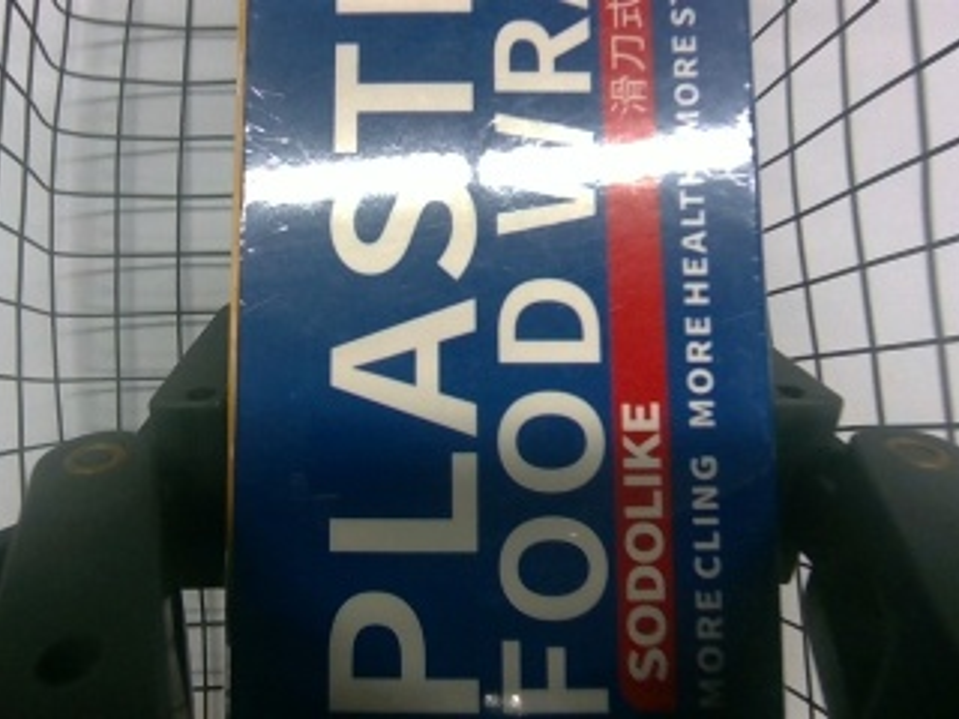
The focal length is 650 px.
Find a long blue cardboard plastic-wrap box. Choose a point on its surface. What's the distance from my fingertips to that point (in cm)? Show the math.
Where the fingertips would meet: pixel (448, 331), depth ~ 10.8 cm
Long blue cardboard plastic-wrap box: pixel (504, 486), depth ~ 6.5 cm
Ahead = object depth - fingertip depth = 6.5 - 10.8 = -4.3 cm
Right of the fingertips ~ 0.4 cm
Down from the fingertips ~ 1.7 cm
Total distance = sqrt(ahead**2 + right**2 + down**2) = sqrt((-4.3)**2 + 0.4**2 + 1.7**2) = 4.6 cm
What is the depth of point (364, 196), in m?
0.067
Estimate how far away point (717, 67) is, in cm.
6.8
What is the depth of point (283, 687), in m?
0.063
